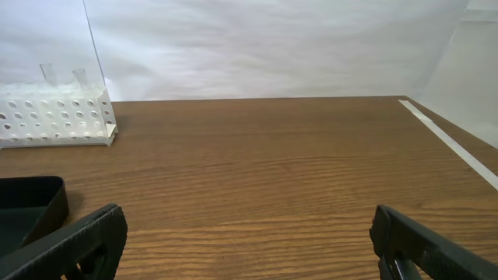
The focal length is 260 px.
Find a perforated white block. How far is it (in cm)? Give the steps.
Position in the image: (61, 115)
Edge pixels: (58, 86), (58, 145)
Size in pixels = 145 - 86 = 59 px
True size ≈ 9.6 cm
Depth = focal length · true size / size in pixels = 260 · 9.6 / 59 = 42.3 cm
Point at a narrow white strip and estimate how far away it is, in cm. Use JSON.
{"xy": [481, 169], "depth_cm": 42.5}
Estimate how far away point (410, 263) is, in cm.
7.0
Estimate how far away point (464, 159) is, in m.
0.45
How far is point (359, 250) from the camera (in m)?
0.28
